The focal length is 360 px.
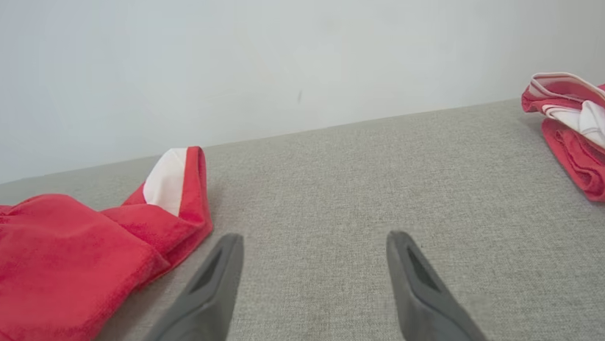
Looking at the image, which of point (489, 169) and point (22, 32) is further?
point (22, 32)

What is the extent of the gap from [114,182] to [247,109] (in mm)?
250

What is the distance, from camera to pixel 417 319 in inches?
3.13

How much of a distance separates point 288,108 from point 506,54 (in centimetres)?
32.4

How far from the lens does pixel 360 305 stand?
0.184 meters

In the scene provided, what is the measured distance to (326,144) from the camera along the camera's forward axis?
38.0cm

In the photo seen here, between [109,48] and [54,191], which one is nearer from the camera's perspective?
[54,191]

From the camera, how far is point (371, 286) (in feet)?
0.632

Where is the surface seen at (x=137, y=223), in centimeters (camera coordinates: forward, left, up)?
(23.8, 10.6, -3.4)

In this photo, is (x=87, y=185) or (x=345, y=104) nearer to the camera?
(x=87, y=185)

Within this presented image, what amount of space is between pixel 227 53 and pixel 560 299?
534mm

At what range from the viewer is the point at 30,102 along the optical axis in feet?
2.174

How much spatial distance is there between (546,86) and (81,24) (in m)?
0.623

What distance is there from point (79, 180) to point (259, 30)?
0.313 m

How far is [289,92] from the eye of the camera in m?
0.589

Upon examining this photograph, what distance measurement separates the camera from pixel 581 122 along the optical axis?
24.8 centimetres

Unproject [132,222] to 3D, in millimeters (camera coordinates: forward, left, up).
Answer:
(237, 109, -34)

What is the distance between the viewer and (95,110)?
65.0cm

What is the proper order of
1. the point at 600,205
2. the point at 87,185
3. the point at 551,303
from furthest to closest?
the point at 87,185 > the point at 600,205 > the point at 551,303

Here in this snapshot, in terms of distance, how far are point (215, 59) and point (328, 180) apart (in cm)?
36.3

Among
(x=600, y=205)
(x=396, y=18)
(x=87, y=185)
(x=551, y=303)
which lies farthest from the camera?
(x=396, y=18)

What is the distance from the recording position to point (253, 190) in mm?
319

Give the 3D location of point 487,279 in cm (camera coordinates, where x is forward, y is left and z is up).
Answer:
(17.9, -9.8, -5.7)
